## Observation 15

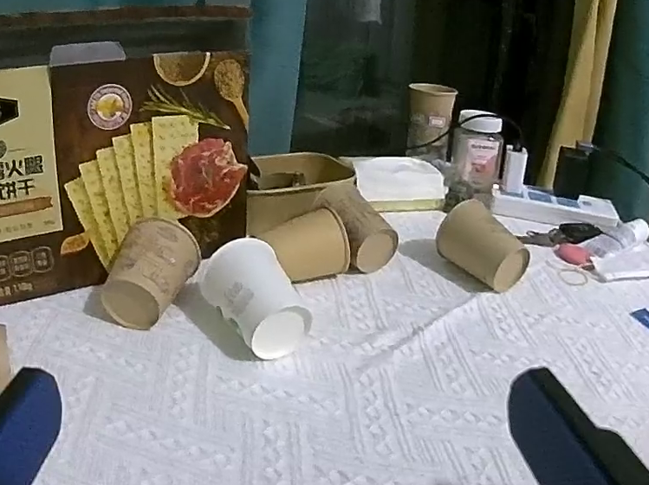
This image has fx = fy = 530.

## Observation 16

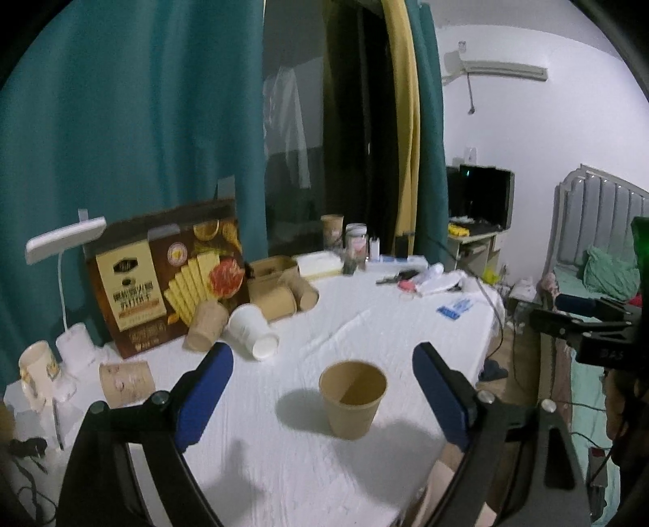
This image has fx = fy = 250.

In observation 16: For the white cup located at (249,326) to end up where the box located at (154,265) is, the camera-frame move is 0.187 m to the left, 0.103 m up and 0.014 m back.
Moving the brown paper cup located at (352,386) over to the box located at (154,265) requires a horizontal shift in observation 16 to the left.
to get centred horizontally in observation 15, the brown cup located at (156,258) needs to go right.
